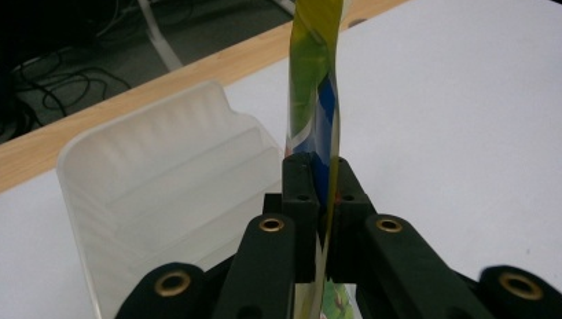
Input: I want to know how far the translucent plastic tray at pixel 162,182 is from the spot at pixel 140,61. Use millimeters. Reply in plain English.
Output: Going straight from the translucent plastic tray at pixel 162,182 to the spot at pixel 140,61 covers 1487 millimetres.
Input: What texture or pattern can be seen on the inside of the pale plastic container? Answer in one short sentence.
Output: The inside of the container has raised ridges.
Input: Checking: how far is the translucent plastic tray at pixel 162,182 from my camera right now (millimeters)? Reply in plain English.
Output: Measured from the camera, the translucent plastic tray at pixel 162,182 is 238 millimetres away.
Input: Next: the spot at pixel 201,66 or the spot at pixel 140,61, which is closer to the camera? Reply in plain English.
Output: Comparing how far the spot at pixel 201,66 and the spot at pixel 140,61 are from the camera, the nearer is the spot at pixel 201,66.
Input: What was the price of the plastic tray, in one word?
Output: Unknown
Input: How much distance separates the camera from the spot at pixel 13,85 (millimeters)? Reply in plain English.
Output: From the viewpoint of this photo, the spot at pixel 13,85 is 1391 millimetres away.
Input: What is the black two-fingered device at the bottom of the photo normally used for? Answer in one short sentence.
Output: It is used for gripping and holding objects.
